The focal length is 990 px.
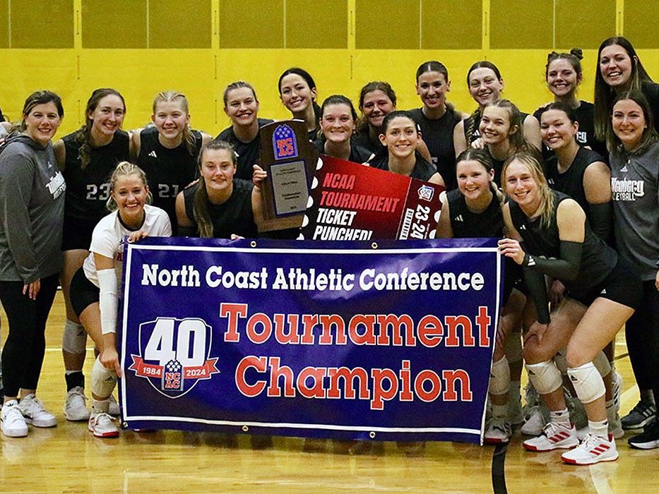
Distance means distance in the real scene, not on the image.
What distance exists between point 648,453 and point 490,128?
5.97 ft

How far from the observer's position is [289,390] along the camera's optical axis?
498 cm

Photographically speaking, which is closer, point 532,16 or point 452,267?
point 452,267

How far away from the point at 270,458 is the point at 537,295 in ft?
5.02

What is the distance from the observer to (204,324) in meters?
5.08

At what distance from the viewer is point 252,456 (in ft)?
16.2

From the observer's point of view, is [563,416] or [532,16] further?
[532,16]

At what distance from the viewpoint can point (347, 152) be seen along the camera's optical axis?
5.51 meters

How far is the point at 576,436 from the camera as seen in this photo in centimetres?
502

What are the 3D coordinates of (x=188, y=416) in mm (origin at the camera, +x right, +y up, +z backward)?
(-719, -865, -5090)

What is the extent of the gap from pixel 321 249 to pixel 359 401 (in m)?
0.78

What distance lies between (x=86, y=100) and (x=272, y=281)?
26.7 feet

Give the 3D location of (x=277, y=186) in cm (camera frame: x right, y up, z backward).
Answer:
(-27, 32, -522)

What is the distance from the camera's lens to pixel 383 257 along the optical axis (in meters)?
4.92

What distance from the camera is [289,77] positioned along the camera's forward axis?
19.5ft

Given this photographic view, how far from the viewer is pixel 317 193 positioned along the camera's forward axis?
5076 millimetres

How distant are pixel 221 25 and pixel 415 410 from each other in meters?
8.66

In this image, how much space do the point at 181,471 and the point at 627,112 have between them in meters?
2.74

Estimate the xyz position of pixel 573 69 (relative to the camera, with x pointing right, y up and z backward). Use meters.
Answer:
(1.34, 0.98, -5.44)

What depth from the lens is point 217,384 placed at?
505cm

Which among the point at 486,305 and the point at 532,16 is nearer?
the point at 486,305
